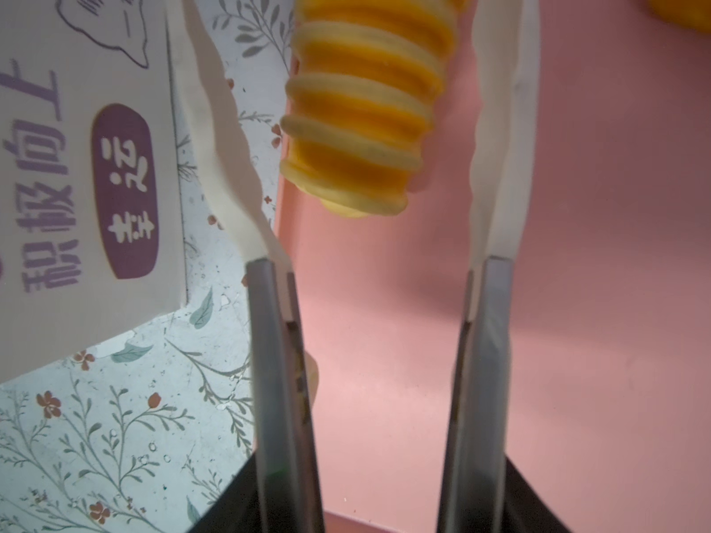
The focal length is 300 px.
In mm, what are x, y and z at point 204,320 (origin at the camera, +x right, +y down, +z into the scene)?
(-88, 29, 184)

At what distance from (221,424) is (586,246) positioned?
0.727ft

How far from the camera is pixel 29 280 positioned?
0.357ft

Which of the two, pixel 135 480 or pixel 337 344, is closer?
pixel 337 344

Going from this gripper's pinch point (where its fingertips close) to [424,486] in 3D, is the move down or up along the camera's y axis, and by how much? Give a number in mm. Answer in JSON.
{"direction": "down", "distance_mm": 64}

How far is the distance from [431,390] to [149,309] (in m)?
0.148

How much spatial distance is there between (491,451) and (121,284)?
0.157 metres

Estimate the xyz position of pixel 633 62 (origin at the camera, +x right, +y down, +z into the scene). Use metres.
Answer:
(0.118, -0.081, 0.115)

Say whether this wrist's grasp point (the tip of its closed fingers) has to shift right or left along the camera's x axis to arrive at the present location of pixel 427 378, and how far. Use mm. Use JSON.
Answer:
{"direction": "right", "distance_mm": 31}

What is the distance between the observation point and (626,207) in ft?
0.403

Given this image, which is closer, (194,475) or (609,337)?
(609,337)

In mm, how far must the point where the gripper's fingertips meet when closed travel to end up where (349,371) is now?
70

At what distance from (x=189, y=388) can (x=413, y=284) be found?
150 millimetres

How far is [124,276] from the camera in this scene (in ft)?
0.467

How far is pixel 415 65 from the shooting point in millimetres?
103

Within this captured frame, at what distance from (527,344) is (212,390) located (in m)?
0.180

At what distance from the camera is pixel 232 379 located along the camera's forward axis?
0.608ft

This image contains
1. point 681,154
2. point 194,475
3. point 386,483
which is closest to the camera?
point 681,154

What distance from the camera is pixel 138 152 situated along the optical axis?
0.146 metres

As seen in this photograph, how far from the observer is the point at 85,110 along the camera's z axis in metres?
0.123

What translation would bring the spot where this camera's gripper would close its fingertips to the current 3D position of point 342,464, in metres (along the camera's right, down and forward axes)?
(-0.014, 0.057, 0.077)

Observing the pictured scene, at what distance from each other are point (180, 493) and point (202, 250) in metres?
0.151

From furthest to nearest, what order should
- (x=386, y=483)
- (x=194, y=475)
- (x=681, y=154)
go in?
1. (x=194, y=475)
2. (x=386, y=483)
3. (x=681, y=154)

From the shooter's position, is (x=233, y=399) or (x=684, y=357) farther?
(x=233, y=399)

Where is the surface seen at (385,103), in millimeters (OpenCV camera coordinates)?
(11, -55, 105)

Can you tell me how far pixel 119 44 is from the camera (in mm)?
135

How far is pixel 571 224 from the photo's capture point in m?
0.129
